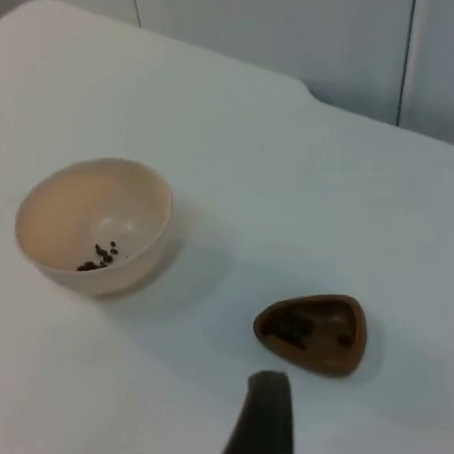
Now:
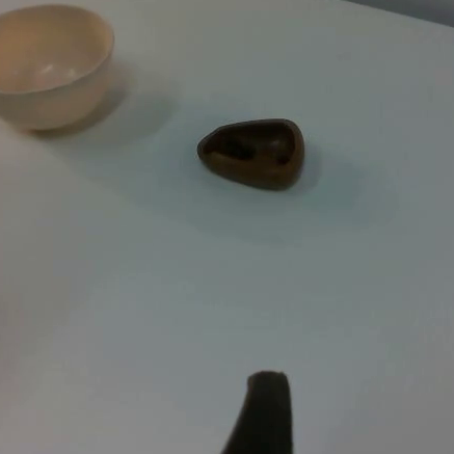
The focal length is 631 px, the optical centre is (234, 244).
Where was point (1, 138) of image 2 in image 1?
[60, 299]
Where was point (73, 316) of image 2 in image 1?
out of view
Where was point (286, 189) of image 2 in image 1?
[344, 376]
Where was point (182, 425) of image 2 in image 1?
out of view
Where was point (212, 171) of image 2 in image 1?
[269, 350]
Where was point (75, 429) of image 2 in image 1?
out of view
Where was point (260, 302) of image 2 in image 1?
out of view
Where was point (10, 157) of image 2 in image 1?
[68, 323]
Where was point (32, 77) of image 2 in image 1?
[92, 227]
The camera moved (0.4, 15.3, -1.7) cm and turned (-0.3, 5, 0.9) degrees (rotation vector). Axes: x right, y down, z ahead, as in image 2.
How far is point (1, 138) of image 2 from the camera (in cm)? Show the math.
Same point in image 1: (60, 299)
Lens distortion: small
Corrected for the turn = (60, 299) rotated by (0.3, -5, -0.9) degrees = (0, 300)
Shift in y = 300 - 138 = 162 px
Pixels from centre = 300 - 244 = 56 px
Depth = (focal length * move down - pixels from centre * move ahead) / shift = (631 * 15.3 - 56 * (-1.7)) / 162 = (9654.3 - (-95.2)) / 162 = 9749.5 / 162 = 60.2 cm
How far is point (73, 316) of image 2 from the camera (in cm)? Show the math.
Same point in image 1: out of view, so can't triangulate
Depth ~ 46.8 cm
